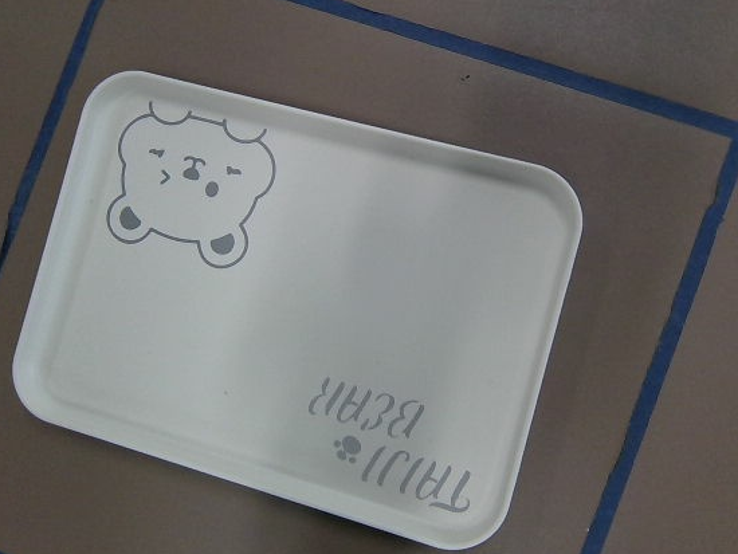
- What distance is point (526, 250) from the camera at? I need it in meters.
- 0.357m
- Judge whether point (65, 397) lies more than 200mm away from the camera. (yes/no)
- yes
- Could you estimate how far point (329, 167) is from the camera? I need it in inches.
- 14.8in
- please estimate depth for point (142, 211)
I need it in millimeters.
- 388mm
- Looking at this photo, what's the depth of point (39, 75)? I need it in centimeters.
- 40.4cm
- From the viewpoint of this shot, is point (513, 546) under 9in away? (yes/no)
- no
